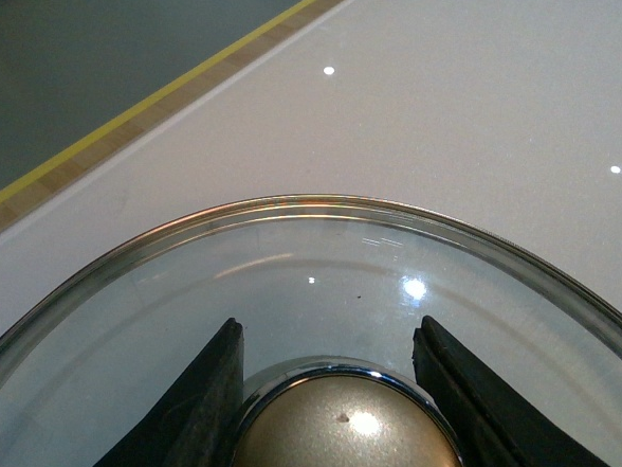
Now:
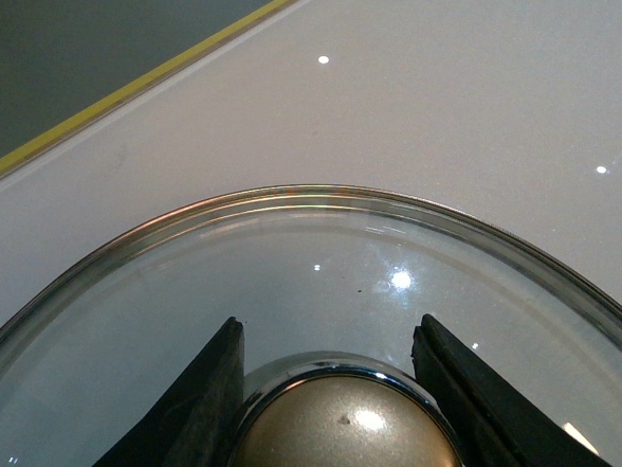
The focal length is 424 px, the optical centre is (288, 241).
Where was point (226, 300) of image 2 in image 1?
hidden
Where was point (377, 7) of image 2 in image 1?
[381, 17]
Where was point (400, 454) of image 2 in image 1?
moved
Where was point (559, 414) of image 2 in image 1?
hidden
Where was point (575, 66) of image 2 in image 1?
[581, 70]
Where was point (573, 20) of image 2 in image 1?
[579, 24]
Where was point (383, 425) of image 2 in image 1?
moved
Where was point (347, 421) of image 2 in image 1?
moved
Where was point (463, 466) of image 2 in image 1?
on the gripper
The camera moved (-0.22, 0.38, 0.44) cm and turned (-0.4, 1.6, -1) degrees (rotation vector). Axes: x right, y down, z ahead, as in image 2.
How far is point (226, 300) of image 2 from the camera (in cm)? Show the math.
Match in image 1: hidden, so can't triangulate
Depth ≈ 16.9 cm
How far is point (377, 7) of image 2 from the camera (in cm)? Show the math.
Match in image 1: (381, 17)
Lens distortion: small
Without the rotation = (381, 17) rotated by (0.4, -1.6, 1) degrees = (373, 16)
Disparity in y = 16 - 7 = 9 px, too small to triangulate
Depth ≈ 30.3 cm
